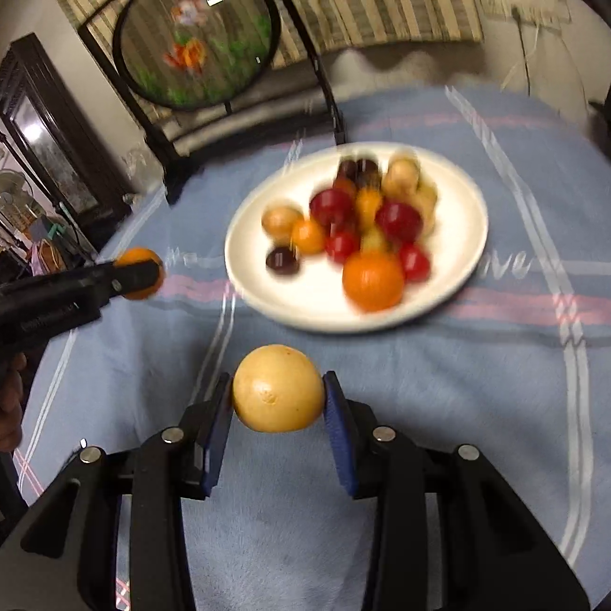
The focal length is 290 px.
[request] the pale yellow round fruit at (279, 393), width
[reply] I'd say 0.036m.
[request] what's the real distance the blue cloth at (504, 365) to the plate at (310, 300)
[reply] 0.164m
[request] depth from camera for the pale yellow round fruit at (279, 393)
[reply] Estimated at 0.103m.
